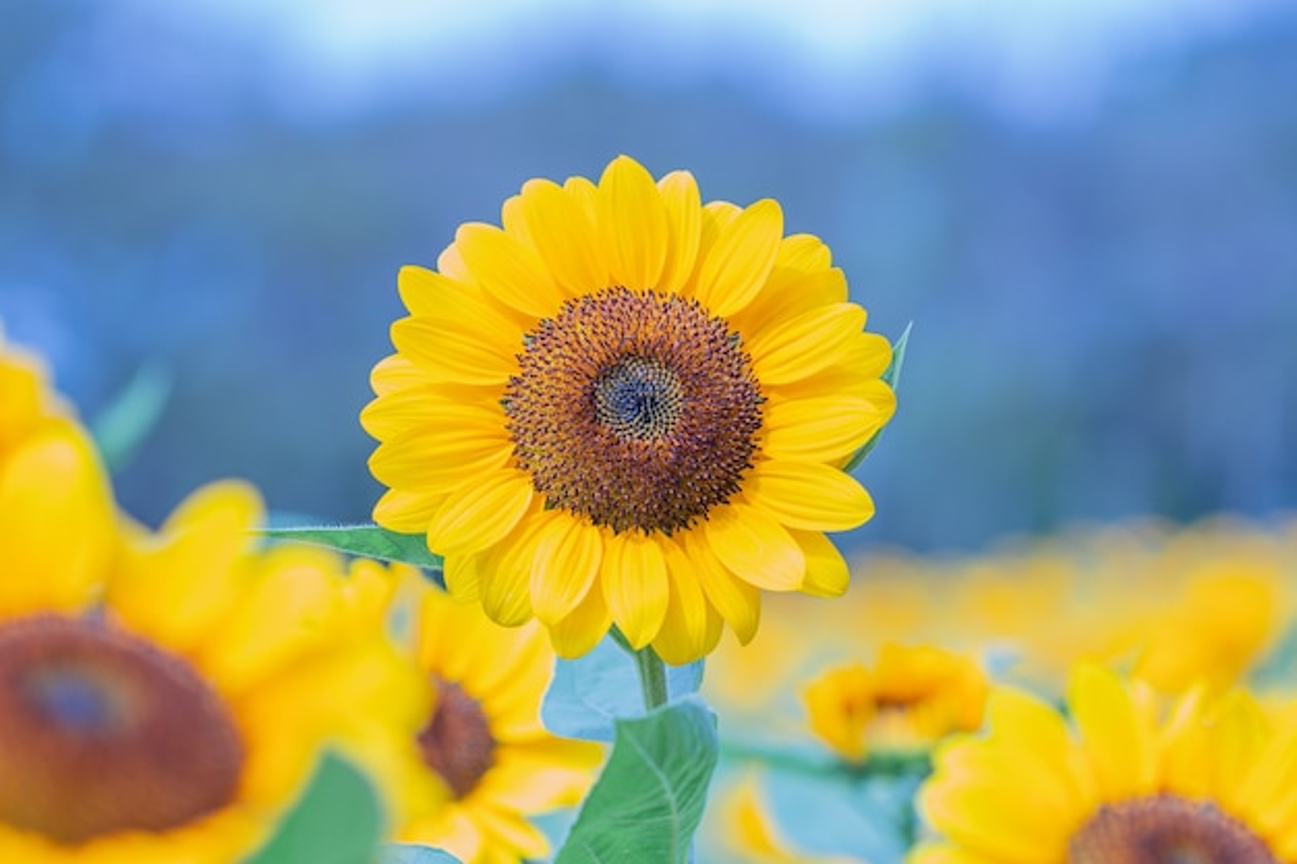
From where the picture was taken, the flower disc florets at (635,411) is about seventy-nine centimetres away.
Given the spot at (9,682) and the sunflower at (630,413), the farther one from the lens is the sunflower at (630,413).
Of the spot at (554,266) and the spot at (152,693), the one sitting further away is the spot at (554,266).
The distance from the camera to the spot at (193,738) is fifty-six centimetres.
The estimated distance from the flower disc florets at (635,411) to the spot at (152,693) is twenty-six centimetres.
The spot at (554,266) and the sunflower at (630,413) are five centimetres apart.
